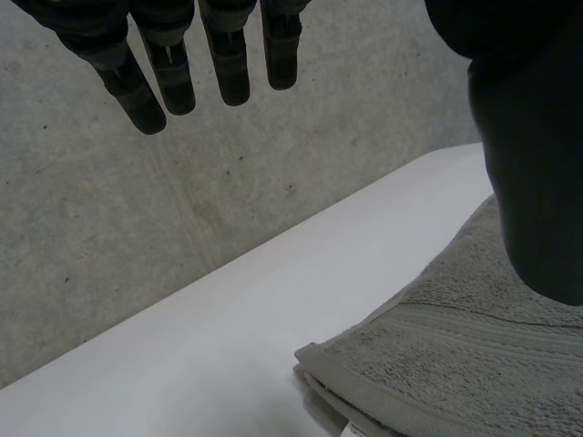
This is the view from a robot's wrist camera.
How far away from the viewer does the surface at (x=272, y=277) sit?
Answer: Maybe 52.9 centimetres.
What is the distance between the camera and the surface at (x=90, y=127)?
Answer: Somewhere near 54.9 centimetres.
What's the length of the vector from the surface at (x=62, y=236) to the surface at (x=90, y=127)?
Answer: roughly 17.2 centimetres
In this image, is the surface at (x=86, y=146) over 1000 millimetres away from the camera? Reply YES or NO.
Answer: NO
